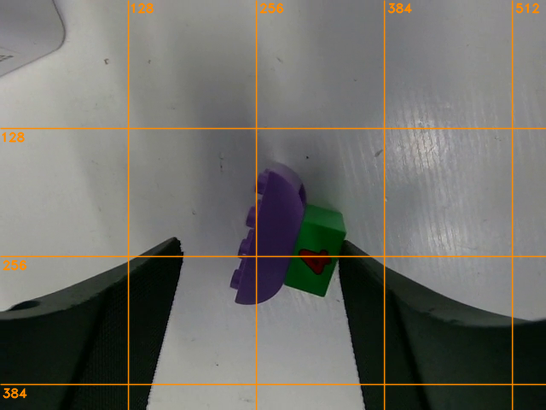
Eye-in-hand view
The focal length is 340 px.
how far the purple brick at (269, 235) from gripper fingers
roughly 0.9 cm
